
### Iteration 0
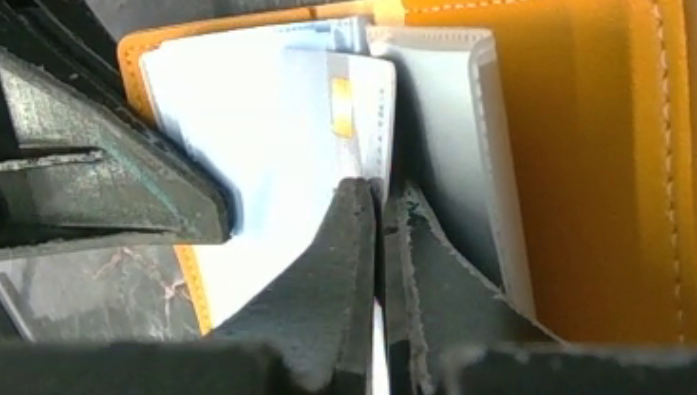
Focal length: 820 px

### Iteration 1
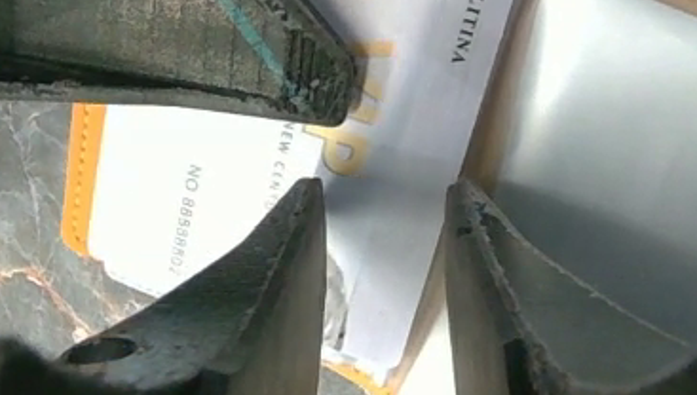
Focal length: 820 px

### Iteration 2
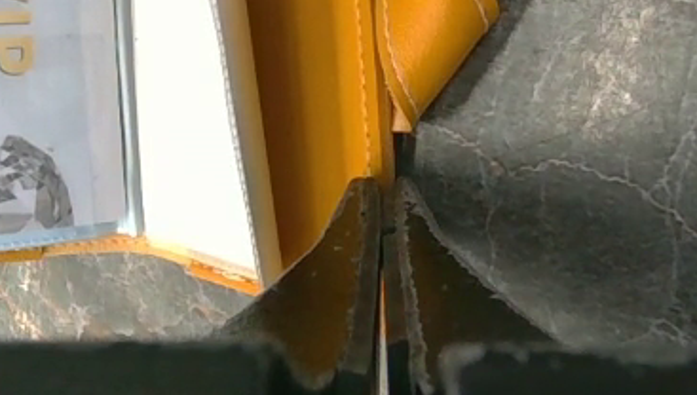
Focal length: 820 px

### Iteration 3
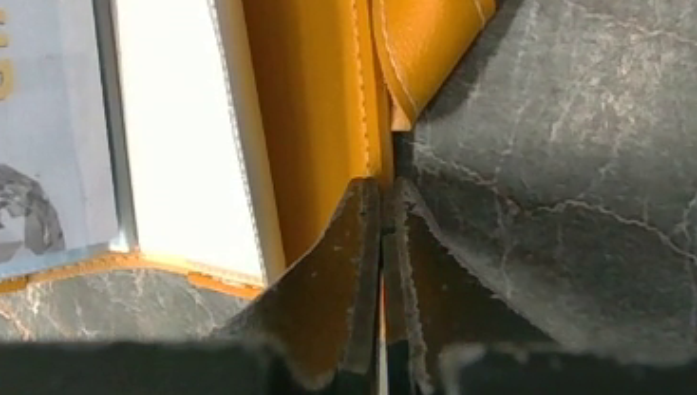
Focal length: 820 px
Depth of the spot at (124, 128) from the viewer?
0.179 m.
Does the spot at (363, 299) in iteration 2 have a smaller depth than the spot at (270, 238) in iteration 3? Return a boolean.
True
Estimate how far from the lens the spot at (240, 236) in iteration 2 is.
0.165 m.
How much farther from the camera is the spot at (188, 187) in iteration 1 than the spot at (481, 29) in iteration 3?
0.037 m.
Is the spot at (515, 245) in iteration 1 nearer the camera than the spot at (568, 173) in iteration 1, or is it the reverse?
The spot at (515, 245) in iteration 1.
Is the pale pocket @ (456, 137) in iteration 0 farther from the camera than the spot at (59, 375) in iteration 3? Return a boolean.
True
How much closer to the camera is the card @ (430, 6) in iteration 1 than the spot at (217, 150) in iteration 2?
0.026 m.
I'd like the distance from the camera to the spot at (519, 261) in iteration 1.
0.103 m.
